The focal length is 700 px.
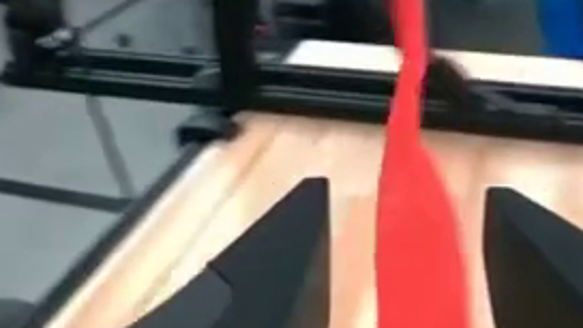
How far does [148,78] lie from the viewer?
0.712 meters

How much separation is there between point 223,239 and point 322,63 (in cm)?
29.2

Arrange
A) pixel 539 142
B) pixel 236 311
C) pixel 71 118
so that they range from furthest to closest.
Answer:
pixel 71 118, pixel 539 142, pixel 236 311

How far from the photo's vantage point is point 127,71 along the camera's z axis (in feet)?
2.456

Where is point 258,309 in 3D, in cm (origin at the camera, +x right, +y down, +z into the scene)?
(-0.3, 1.4, 6.7)

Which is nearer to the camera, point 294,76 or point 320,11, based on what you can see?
point 294,76

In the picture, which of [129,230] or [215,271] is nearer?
[215,271]

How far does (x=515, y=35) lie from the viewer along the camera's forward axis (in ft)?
8.768

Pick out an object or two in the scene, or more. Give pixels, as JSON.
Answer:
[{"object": "strip", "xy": [408, 133]}]

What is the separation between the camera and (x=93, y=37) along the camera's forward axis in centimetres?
309.6

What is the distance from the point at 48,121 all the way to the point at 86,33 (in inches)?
29.08

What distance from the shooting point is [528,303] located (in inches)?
3.35

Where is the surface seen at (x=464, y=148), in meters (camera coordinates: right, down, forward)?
(0.147, -0.013, 0.580)

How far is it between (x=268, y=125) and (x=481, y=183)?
8.11 inches

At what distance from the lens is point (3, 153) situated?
7.730 ft

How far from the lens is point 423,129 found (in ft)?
2.012

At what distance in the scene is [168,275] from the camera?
18.77 inches

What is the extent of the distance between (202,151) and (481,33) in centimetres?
232.9
